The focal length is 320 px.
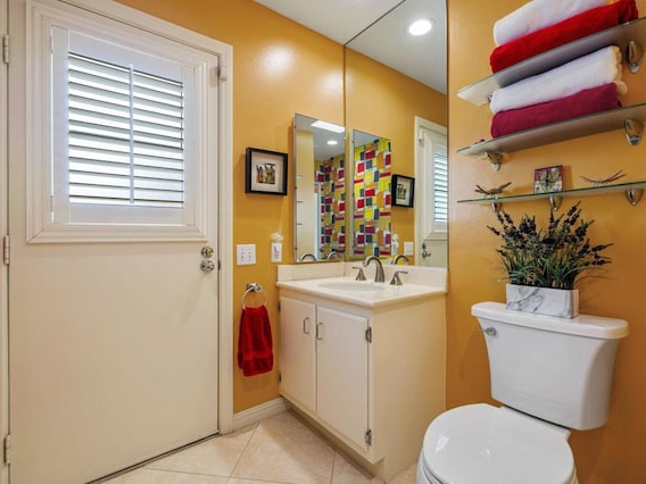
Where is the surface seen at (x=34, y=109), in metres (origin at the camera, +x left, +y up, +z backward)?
(1.19, 0.54, -1.30)

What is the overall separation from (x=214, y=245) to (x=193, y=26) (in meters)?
1.17

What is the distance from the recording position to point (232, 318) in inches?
72.5

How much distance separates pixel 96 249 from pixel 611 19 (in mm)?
2142

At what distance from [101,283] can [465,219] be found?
5.82ft

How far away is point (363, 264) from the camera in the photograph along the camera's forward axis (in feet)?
6.87

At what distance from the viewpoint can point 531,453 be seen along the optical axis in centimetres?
94

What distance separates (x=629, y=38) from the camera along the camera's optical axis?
112cm

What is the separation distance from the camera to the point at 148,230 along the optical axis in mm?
1571

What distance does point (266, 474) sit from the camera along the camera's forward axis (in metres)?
1.51

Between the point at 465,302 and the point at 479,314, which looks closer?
the point at 479,314

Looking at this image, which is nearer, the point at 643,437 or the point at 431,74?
the point at 643,437

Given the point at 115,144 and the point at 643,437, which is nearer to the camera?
the point at 643,437

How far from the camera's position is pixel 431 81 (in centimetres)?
184

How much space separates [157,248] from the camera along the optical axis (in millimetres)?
1605

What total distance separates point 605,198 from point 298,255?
4.99 ft

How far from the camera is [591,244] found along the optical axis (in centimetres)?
128

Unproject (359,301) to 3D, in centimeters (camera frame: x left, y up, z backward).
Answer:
(-16, -26, -144)

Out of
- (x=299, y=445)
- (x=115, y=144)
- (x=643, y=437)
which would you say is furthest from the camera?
(x=299, y=445)

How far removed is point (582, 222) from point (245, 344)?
1667mm

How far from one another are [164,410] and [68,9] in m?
1.91

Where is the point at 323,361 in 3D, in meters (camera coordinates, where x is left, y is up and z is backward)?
(0.00, -0.62, -1.67)

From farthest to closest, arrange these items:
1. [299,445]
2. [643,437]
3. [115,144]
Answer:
[299,445]
[115,144]
[643,437]
